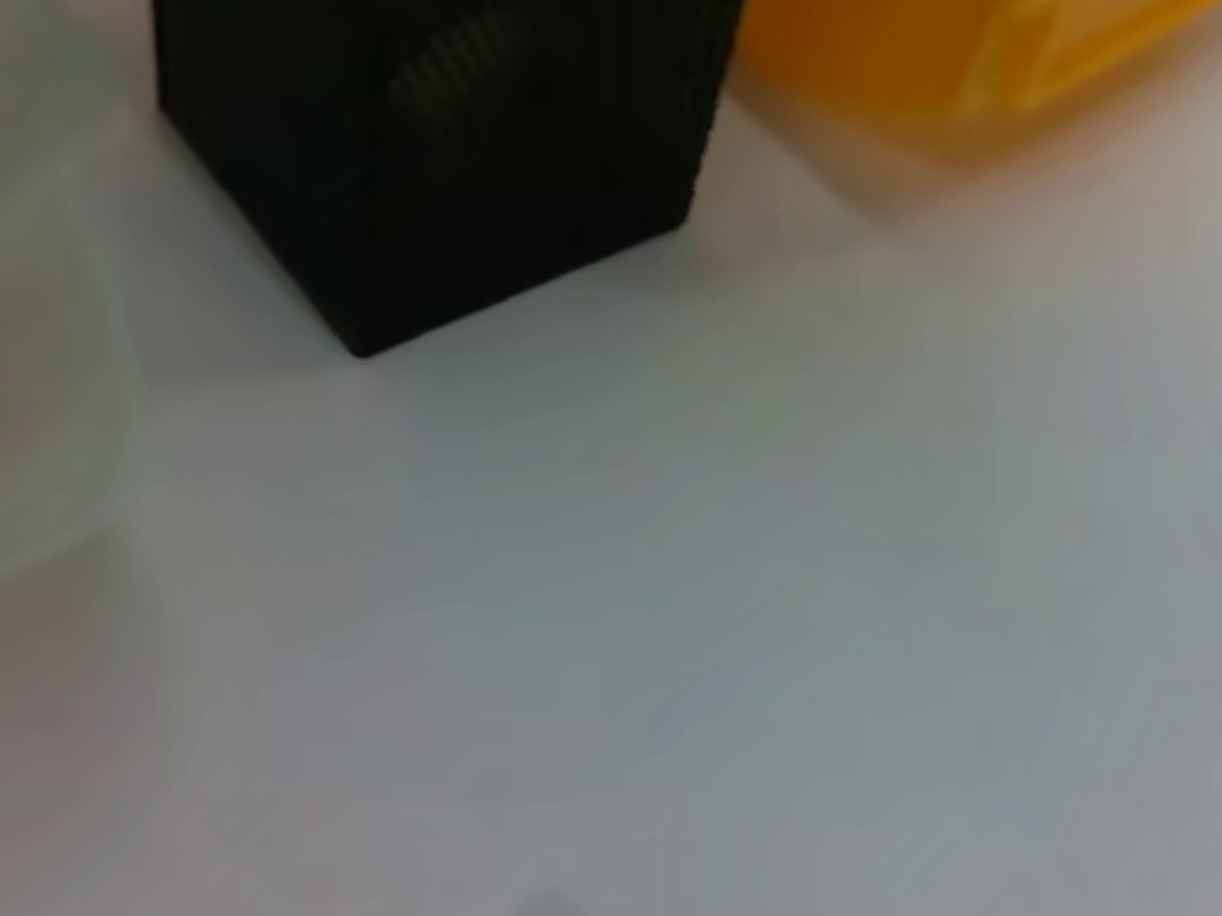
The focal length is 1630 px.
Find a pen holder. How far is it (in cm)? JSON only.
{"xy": [468, 30], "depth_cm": 23.2}
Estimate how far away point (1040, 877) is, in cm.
23.9
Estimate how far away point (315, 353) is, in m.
0.28
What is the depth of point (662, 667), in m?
0.25
